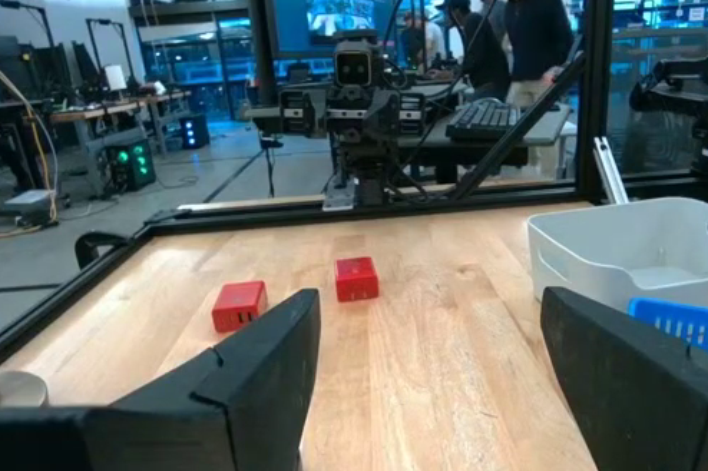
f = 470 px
For the fingertips to be even with the red block seen at <356, 274>, the arm must advance 372 millimeters.
For alignment with the red block seen at <356, 274>, the direction of travel is left.
